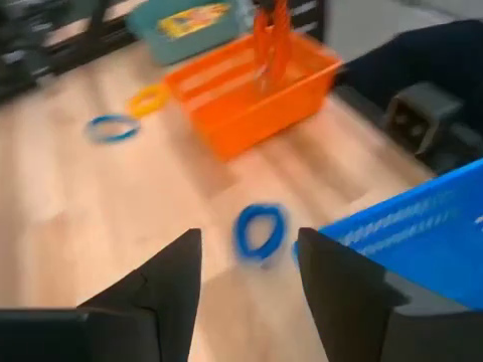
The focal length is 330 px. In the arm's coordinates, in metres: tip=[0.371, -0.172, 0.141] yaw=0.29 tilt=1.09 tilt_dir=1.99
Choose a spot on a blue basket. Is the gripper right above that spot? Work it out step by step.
Blue basket: at (453, 234)
Where the gripper would land: (290, 355)
Offset right in the image ~ 0.131 m
Offset up in the image ~ 0.073 m
Image right, in the arm's axes = (cos(yaw), sin(yaw)) = (cos(0.29), sin(0.29)) = (0.958, 0.286)
Image up, in the arm's axes = (-sin(yaw), cos(yaw)) = (-0.286, 0.958)
Move = offset right * image right + offset up * image up = 0.131 * (0.958, 0.286) + 0.073 * (-0.286, 0.958) = (0.105, 0.107) m
New position = tip + move = (0.371, -0.172) + (0.105, 0.107) = (0.476, -0.065) m
Length of the move = sqrt(0.105**2 + 0.107**2) = 0.150 m
Lined up (within 0.02 m)? 0.150 >= 0.02, so no
